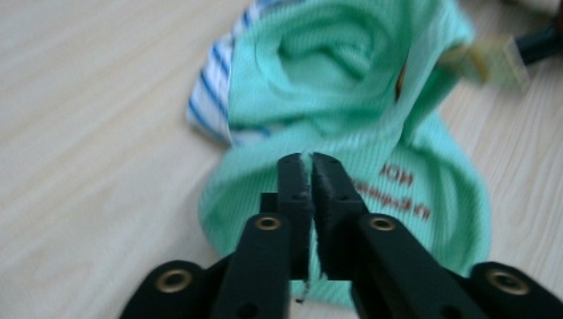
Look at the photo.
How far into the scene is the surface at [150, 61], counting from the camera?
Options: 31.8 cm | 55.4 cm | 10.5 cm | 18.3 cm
18.3 cm
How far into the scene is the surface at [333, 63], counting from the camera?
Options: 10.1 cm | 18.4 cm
18.4 cm
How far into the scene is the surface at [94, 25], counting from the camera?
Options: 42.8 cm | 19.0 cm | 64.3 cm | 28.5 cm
19.0 cm
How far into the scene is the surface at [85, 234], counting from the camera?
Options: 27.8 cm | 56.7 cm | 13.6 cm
13.6 cm
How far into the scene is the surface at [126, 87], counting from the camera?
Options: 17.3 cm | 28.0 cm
17.3 cm
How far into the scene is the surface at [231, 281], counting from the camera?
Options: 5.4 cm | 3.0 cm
5.4 cm
